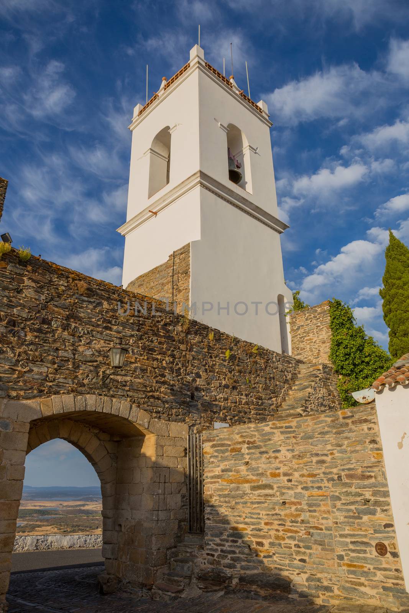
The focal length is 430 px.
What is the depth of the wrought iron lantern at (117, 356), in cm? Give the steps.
Edges: (118, 346), (118, 368)
True size: about 34.0 cm
Size in the image = 368 - 346 = 22 px
Depth = focal length * true size / size in the image = 430 * 34.0 / 22 = 664.5 cm
